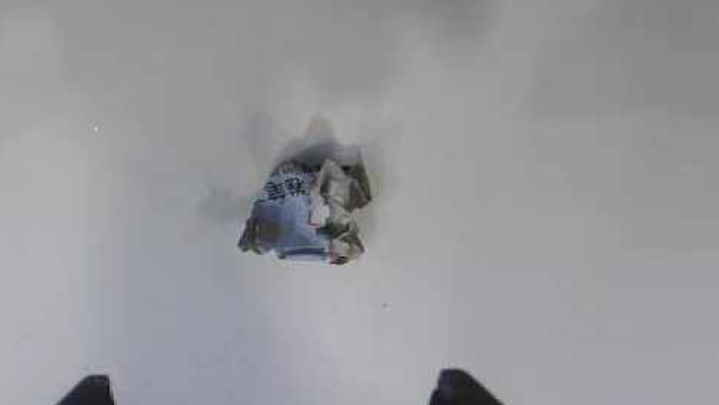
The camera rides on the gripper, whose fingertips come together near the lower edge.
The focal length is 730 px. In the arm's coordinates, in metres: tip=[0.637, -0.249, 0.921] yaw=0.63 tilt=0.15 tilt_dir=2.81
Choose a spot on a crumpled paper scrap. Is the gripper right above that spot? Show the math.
Crumpled paper scrap: at (306, 207)
Going straight down, the gripper lands at: (292, 210)
Gap right in the image ≈ 0.004 m
Gap up in the image ≈ 0.002 m
Image right, in the arm's axes = (cos(yaw), sin(yaw)) = (cos(0.63), sin(0.63)) = (0.808, 0.589)
Image up, in the arm's axes = (-sin(yaw), cos(yaw)) = (-0.589, 0.808)
Move = gap right × image right + gap up × image up = 0.004 × (0.808, 0.589) + 0.002 × (-0.589, 0.808) = (0.002, 0.004) m
Goal = tip + move = (0.637, -0.249) + (0.002, 0.004) = (0.639, -0.245) m
Distance to move = √(0.002² + 0.004²) = 0.004 m
Lined up (within 0.02 m)? 0.004 < 0.02, so yes
